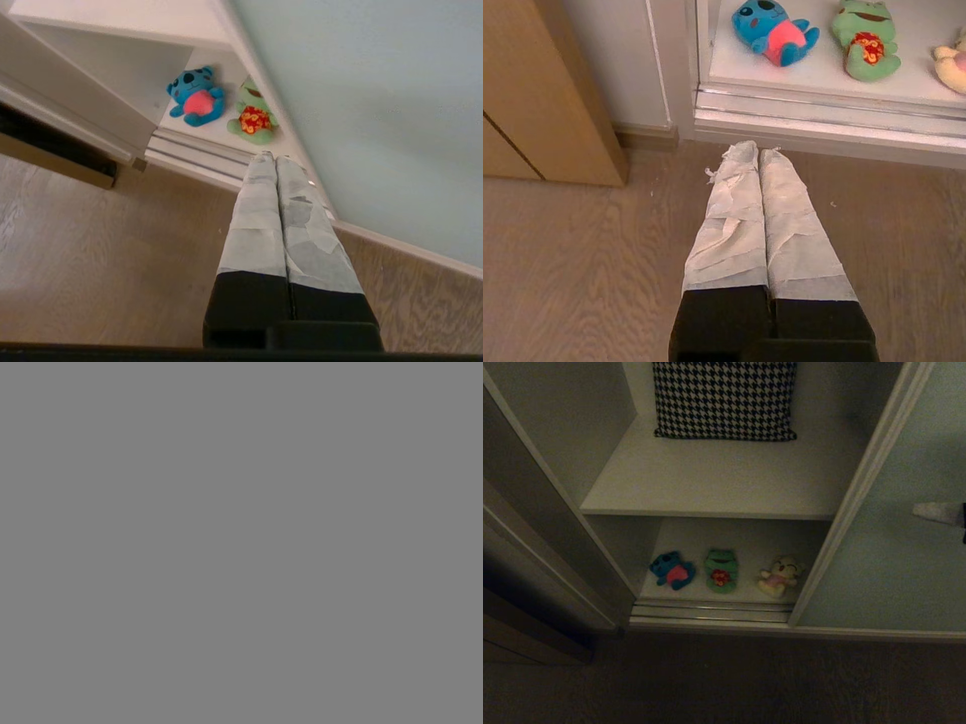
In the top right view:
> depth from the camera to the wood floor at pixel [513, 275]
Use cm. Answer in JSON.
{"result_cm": 72}
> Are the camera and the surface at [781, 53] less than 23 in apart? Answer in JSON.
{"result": false}
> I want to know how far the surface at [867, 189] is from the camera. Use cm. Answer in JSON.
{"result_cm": 82}
